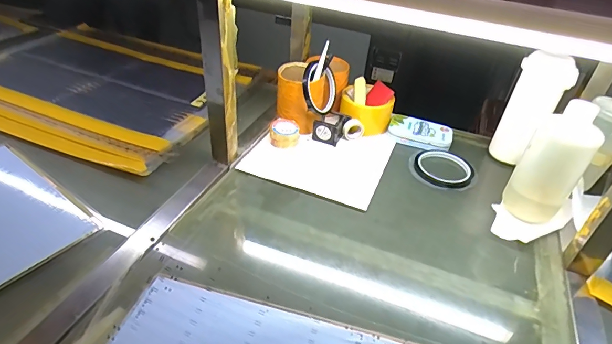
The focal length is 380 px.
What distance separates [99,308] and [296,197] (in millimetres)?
276

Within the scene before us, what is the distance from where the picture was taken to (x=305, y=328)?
0.376m

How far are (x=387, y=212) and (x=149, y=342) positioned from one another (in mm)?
332

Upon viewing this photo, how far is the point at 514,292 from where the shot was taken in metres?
0.451

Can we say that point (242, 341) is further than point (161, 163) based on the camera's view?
No

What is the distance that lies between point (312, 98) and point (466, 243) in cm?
31.9

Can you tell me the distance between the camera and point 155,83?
2.980ft

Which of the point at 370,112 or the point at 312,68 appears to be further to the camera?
the point at 370,112

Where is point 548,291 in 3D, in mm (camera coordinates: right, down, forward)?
(284, 141, 449)

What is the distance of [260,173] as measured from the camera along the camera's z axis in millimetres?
609

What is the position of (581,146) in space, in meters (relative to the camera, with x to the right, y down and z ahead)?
(0.327, -0.031, 0.454)

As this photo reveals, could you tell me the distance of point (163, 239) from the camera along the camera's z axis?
0.476 meters

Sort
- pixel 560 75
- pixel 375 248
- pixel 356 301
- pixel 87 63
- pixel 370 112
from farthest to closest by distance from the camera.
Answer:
pixel 87 63, pixel 370 112, pixel 560 75, pixel 375 248, pixel 356 301

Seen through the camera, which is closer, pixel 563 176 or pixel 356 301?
pixel 356 301

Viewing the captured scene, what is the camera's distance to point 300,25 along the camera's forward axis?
2.335 feet

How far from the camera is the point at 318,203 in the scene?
544 mm

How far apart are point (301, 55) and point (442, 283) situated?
1.633 ft

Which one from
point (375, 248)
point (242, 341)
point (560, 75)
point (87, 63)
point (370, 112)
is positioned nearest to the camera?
point (242, 341)

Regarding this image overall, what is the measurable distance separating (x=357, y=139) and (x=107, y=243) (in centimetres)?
42.0

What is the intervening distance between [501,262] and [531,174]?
124 mm

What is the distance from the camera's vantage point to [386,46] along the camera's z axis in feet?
5.278

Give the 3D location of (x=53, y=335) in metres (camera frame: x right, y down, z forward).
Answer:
(-0.242, 0.157, 0.367)

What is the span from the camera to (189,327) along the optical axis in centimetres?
34.9
